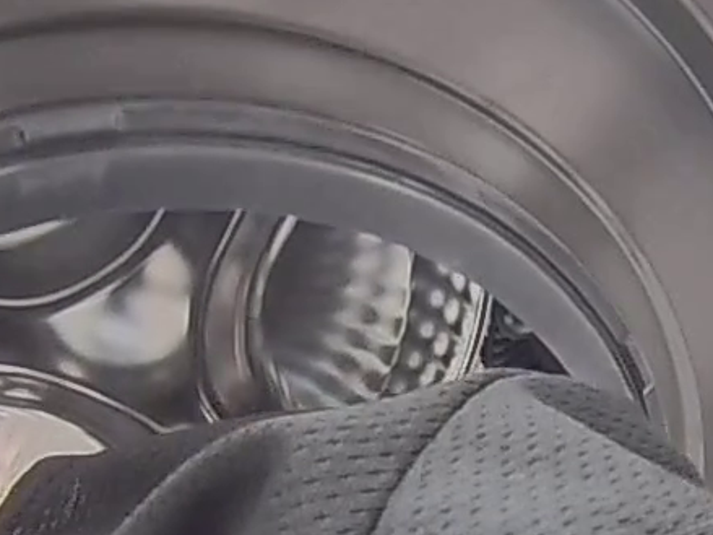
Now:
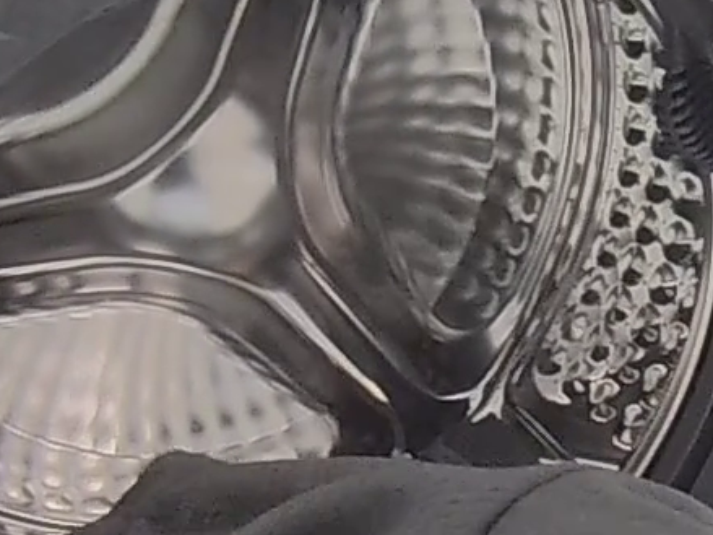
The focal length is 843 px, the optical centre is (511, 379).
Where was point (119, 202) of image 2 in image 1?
[53, 322]
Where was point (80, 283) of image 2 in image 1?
[8, 386]
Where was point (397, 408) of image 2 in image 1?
out of view
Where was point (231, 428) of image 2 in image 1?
out of view
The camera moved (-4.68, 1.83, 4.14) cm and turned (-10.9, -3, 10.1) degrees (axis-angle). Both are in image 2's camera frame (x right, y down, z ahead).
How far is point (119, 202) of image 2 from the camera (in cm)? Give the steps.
Same point in image 1: (53, 322)
Lens distortion: too large to triangulate
Estimated depth: about 39.4 cm
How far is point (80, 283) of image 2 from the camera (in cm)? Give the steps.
Same point in image 1: (8, 386)
Lens distortion: too large to triangulate
Estimated depth: about 40.8 cm
